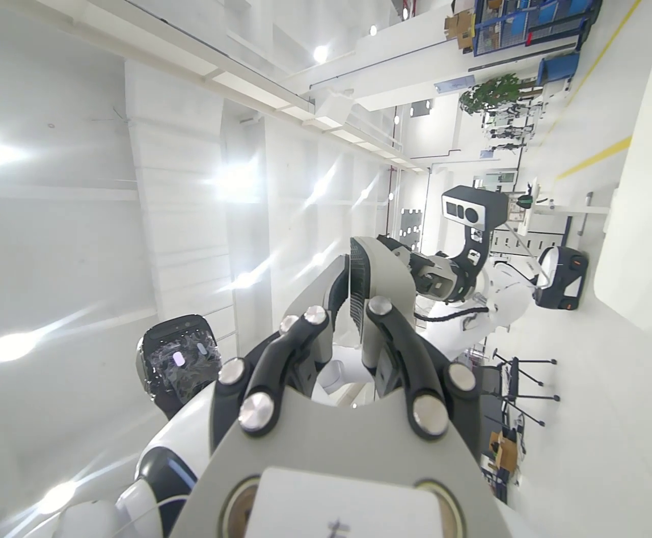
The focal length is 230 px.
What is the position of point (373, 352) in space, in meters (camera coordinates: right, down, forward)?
(0.011, 0.041, 0.091)

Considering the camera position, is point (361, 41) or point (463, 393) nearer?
point (463, 393)

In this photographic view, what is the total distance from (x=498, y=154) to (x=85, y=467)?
10.538m

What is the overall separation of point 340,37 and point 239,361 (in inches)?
288.62

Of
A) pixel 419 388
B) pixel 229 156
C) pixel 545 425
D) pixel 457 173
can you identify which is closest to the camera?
pixel 419 388

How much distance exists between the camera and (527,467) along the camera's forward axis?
2.863 m

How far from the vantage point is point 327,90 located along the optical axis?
5088mm

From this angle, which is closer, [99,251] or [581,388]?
[581,388]

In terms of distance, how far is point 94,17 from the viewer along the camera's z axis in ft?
9.136

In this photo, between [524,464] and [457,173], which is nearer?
[524,464]

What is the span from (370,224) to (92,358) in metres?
6.718

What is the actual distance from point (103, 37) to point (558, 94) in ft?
24.017

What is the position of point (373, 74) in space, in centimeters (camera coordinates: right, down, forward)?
(62.8, -400.1, 511.4)

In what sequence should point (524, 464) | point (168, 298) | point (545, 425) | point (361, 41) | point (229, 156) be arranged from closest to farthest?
point (545, 425) → point (524, 464) → point (168, 298) → point (229, 156) → point (361, 41)

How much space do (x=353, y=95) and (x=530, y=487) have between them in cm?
730.7

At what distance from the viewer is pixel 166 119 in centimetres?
389.7

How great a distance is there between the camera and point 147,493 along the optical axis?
0.318 metres

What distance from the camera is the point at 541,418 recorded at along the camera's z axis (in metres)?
2.733

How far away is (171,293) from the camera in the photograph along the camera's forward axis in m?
4.184

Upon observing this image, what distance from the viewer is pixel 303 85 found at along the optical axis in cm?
518.6

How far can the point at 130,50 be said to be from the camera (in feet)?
10.743

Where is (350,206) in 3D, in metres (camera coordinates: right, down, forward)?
(0.148, -1.352, 6.883)

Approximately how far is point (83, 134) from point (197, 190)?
1.522 m
